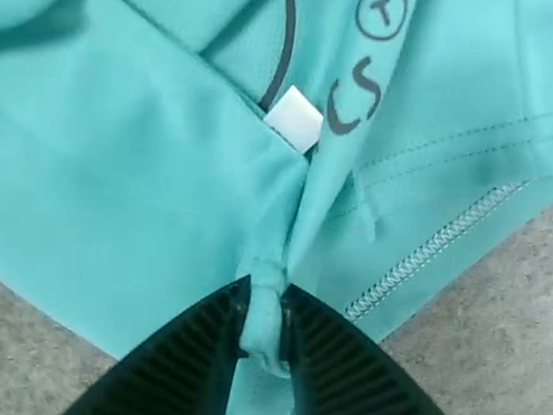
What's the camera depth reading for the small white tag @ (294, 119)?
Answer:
Around 13.1 centimetres
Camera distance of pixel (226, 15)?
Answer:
Around 12.3 centimetres
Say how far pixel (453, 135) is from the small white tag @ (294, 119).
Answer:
Around 4.4 centimetres
